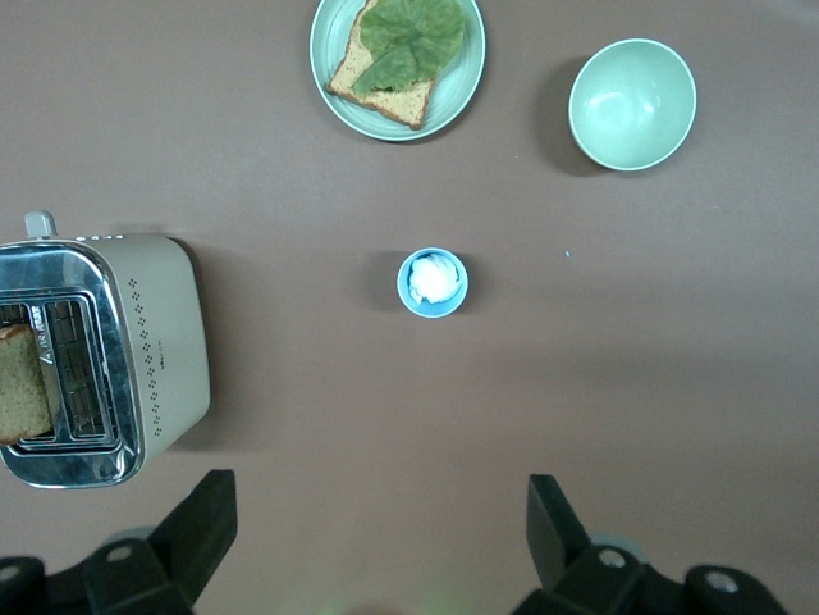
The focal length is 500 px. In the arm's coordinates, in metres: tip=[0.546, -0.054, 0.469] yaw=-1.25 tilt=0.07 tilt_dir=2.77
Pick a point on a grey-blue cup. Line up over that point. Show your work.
Grey-blue cup: at (428, 310)
Spot straight below the gripper: (421, 310)
Gap right in the image ≈ 0.010 m
Gap up in the image ≈ 0.007 m
Image right, in the arm's axes = (cos(yaw), sin(yaw)) = (cos(-1.25), sin(-1.25)) = (0.315, -0.949)
Image up, in the arm's axes = (-sin(yaw), cos(yaw)) = (0.949, 0.315)
Move = gap right × image right + gap up × image up = 0.010 × (0.315, -0.949) + 0.007 × (0.949, 0.315) = (0.010, -0.007) m
New position = tip + move = (0.546, -0.054) + (0.010, -0.007) = (0.556, -0.061) m
Distance to move = √(0.010² + (-0.007)²) = 0.012 m
Lined up to begin with (within 0.02 m)? 0.012 < 0.02, so yes
